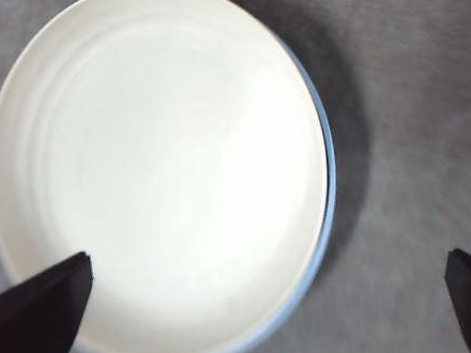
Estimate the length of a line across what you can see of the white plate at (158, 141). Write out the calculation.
Real size ~ 20.1 cm
Edges: (29, 45), (294, 305)
Size in pixels = sqrt((294 - 29)**2 + (305 - 45)**2) = 371 px
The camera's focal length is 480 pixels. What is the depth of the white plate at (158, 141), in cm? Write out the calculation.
Depth = focal length * real size / size in pixels = 480 * 20.1 / 371 = 26.0 cm
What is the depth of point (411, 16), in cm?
23.2
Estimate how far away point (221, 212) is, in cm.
25.6
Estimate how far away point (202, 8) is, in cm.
24.1
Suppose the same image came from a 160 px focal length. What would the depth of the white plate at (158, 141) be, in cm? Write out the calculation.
Depth = focal length * real size / size in pixels = 160 * 20.1 / 371 = 8.7 cm
